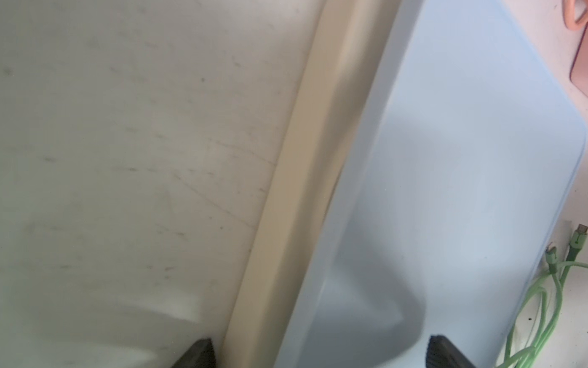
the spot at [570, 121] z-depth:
11 centimeters
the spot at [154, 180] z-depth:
8 centimeters
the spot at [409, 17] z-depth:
7 centimeters
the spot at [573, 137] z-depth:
11 centimeters
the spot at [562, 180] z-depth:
12 centimeters
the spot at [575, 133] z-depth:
11 centimeters
